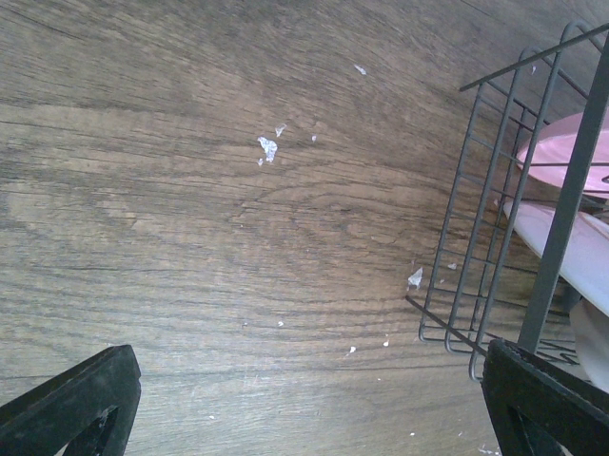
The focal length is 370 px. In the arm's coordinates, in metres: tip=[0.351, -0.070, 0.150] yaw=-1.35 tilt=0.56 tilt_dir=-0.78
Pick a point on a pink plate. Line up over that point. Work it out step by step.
Pink plate: at (557, 137)
Spot straight below the gripper: (198, 261)
Error right in the picture ≈ 0.235 m
Error up in the picture ≈ 0.074 m
Picture right, in the arm's axes = (cos(yaw), sin(yaw)) = (cos(-1.35), sin(-1.35)) = (0.219, -0.976)
Picture up, in the arm's axes = (-sin(yaw), cos(yaw)) = (0.976, 0.219)
Move = error right × picture right + error up × picture up = 0.235 × (0.219, -0.976) + 0.074 × (0.976, 0.219) = (0.124, -0.213) m
Target = tip + move = (0.351, -0.070) + (0.124, -0.213) = (0.475, -0.283) m
Length of the move = √(0.124² + (-0.213)²) = 0.246 m
Already lined up (within 0.02 m)? 0.246 ≥ 0.02, so no
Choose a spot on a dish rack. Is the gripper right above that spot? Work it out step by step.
Dish rack: at (491, 290)
Spot straight below the gripper: (198, 261)
Error right in the picture ≈ 0.168 m
Error up in the picture ≈ -0.024 m
Picture right, in the arm's axes = (cos(yaw), sin(yaw)) = (cos(-1.35), sin(-1.35)) = (0.219, -0.976)
Picture up, in the arm's axes = (-sin(yaw), cos(yaw)) = (0.976, 0.219)
Move = error right × picture right + error up × picture up = 0.168 × (0.219, -0.976) + (-0.024) × (0.976, 0.219) = (0.013, -0.169) m
Target = tip + move = (0.351, -0.070) + (0.013, -0.169) = (0.364, -0.239) m
Length of the move = √(0.013² + (-0.169)²) = 0.169 m
Lined up (within 0.02 m)? 0.169 ≥ 0.02, so no
